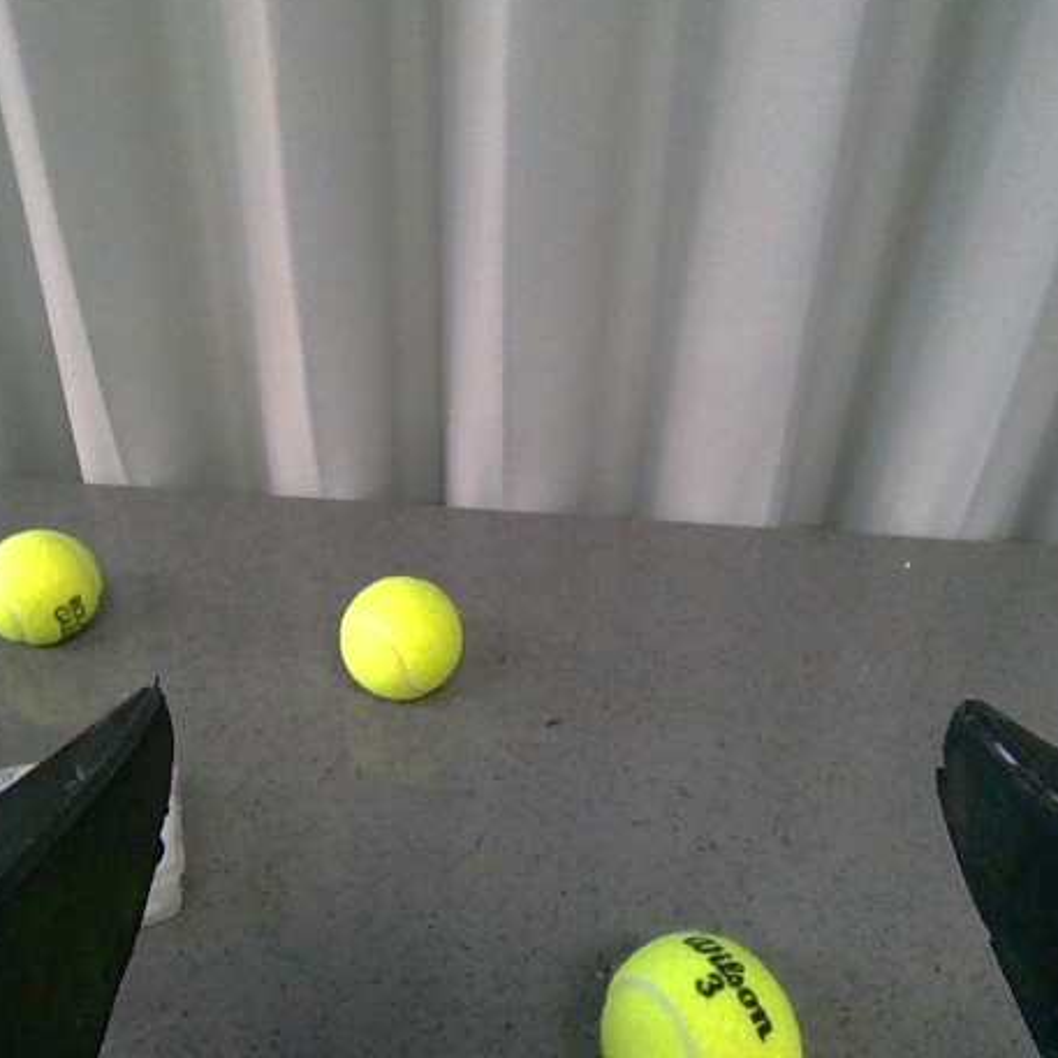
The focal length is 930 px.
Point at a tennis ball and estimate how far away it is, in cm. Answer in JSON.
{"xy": [688, 998], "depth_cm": 30.3}
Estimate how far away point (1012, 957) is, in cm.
8.8
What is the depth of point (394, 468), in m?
0.740
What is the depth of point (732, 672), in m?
0.550
